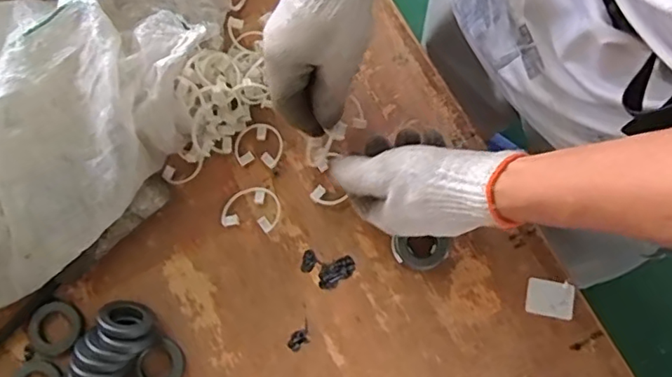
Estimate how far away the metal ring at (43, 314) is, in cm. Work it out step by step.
Edge pixels: (55, 300), (55, 356)
Real size ≈ 4.7 cm
Size in the image = 356 − 300 = 56 px
Focal length ≈ 550 px
Distance from the camera = focal length × real size ÷ size in the image = 550 × 4.7 ÷ 56 = 46.2 cm
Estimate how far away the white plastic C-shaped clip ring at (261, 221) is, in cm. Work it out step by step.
Edge pixels: (222, 211), (281, 211)
Real size ≈ 5.3 cm
Size in the image = 281 − 222 = 59 px
Distance from the camera = focal length × real size ÷ size in the image = 550 × 5.3 ÷ 59 = 49.4 cm
